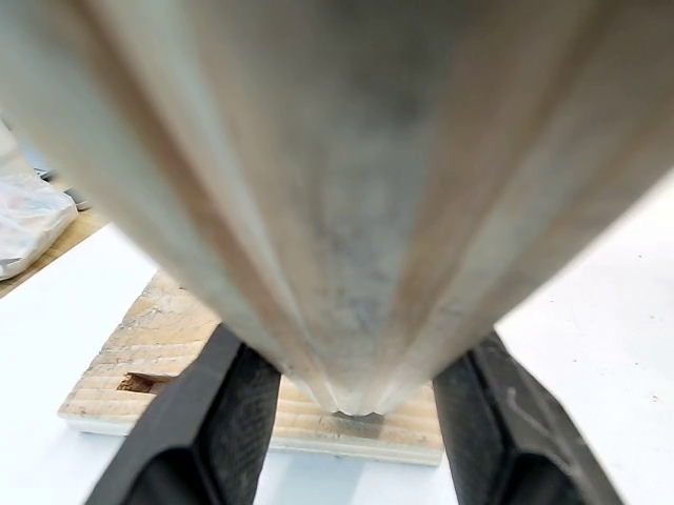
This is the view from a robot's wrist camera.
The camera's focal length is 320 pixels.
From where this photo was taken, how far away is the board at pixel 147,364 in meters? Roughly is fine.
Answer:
0.16 m
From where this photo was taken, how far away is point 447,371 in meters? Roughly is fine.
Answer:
0.07 m
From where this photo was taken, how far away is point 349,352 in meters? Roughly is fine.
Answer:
0.07 m
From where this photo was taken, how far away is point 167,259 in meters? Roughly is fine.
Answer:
0.05 m
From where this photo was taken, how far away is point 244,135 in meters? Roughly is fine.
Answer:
0.04 m
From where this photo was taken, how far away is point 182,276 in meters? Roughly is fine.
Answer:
0.05 m
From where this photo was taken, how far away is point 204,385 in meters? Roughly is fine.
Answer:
0.06 m
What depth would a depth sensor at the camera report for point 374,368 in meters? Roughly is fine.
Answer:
0.07 m
